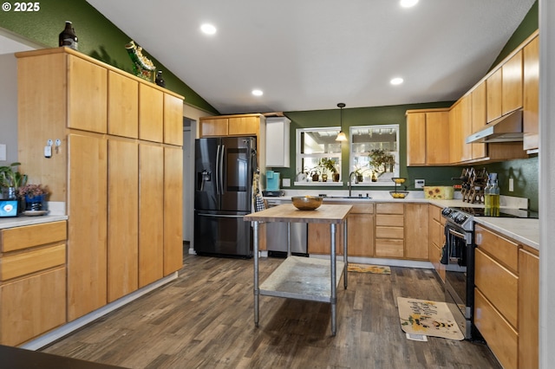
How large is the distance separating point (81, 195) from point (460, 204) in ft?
12.2

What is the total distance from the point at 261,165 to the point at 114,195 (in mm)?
2535

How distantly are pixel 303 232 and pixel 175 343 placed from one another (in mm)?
2583

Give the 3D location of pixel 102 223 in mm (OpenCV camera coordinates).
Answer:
(-1478, 326, 2559)

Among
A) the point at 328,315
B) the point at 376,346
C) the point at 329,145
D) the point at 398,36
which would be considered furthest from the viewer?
the point at 329,145

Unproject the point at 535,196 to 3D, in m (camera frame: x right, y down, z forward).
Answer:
(2.30, 0.10, 2.69)

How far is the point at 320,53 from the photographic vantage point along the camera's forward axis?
3578 millimetres

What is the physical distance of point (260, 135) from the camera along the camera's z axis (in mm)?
4836

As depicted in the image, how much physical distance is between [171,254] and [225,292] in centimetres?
78

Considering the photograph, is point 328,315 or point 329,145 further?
point 329,145

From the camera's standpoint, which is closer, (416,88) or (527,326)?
(527,326)

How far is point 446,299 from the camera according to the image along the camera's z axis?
289cm

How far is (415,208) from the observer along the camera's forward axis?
13.2 feet

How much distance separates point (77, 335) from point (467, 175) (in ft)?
14.8

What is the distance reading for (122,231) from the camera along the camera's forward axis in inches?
109

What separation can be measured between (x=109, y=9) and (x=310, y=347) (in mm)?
3641

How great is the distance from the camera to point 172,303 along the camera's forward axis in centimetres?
287

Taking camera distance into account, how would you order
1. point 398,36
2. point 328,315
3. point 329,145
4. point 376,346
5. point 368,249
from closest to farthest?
point 376,346 → point 328,315 → point 398,36 → point 368,249 → point 329,145

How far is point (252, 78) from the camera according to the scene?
4250 millimetres

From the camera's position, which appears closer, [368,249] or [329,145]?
[368,249]

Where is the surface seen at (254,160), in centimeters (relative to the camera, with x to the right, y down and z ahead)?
(-35, -36, 455)

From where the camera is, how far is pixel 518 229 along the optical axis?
172 cm

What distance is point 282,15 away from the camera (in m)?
3.01
